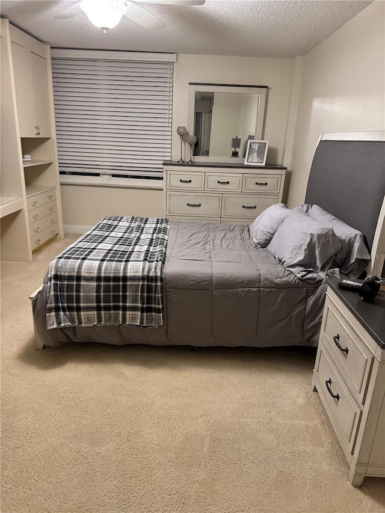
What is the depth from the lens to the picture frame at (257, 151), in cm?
432.8
